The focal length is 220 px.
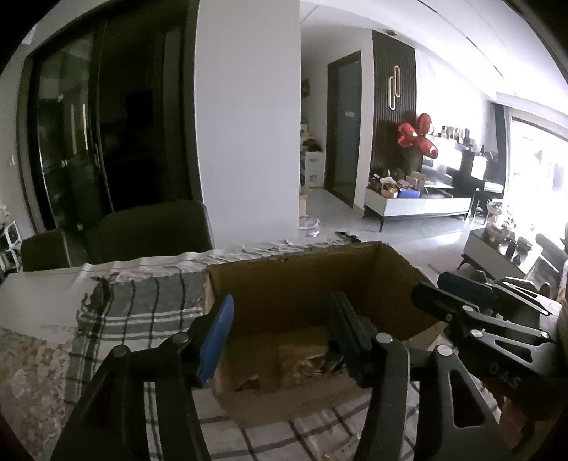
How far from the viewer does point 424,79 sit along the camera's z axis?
173.9 cm

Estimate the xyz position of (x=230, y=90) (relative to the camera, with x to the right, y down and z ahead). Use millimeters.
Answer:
(-275, -819, 956)

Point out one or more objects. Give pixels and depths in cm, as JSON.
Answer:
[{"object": "checked cloth", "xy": [135, 312], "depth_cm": 34.5}, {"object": "white pillar", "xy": [249, 124], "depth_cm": 108.4}, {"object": "open cardboard box", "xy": [298, 284], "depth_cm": 27.1}]

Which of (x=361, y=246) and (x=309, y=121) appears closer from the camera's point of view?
(x=361, y=246)

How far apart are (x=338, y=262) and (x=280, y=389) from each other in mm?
182

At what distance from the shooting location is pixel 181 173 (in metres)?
1.22

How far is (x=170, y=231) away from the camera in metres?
0.56

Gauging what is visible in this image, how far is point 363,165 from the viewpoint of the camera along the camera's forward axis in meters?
2.35

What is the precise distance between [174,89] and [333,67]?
2674 millimetres

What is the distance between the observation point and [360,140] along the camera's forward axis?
232.2 cm

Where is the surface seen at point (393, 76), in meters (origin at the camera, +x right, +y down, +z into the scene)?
(1.219, -1.803, 1.642)

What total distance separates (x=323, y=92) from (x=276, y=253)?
3.42 metres

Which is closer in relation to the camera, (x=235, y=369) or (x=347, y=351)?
(x=347, y=351)

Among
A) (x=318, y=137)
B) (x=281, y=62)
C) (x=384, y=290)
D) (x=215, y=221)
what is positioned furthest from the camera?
(x=318, y=137)

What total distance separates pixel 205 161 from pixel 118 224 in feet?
2.38

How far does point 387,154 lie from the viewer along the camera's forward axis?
2.18 metres

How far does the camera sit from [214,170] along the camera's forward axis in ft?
3.81

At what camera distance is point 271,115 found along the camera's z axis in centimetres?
109.0
